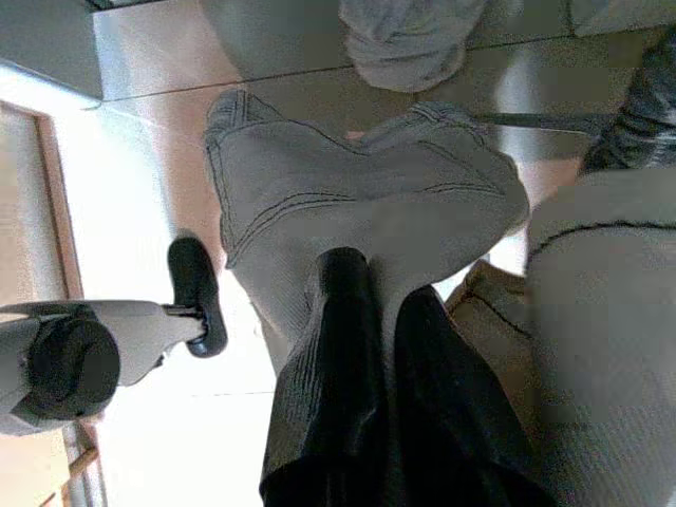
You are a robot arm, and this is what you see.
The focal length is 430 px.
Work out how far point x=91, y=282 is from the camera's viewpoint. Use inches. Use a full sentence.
Point x=91, y=282 appears at a camera distance of 27.5 in.
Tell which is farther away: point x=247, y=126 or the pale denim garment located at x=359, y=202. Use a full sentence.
Between point x=247, y=126 and the pale denim garment located at x=359, y=202, the one lying at greater depth is point x=247, y=126.
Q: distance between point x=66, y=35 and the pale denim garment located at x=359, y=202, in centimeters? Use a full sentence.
The segment joining point x=66, y=35 and the pale denim garment located at x=359, y=202 has a length of 64.5 cm.
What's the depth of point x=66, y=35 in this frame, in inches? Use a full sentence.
The estimated depth of point x=66, y=35 from the camera is 23.1 in.
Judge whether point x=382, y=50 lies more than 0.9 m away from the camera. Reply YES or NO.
NO
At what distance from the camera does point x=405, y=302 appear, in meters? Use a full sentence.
The range from the camera to point x=405, y=302 is 0.075 m.
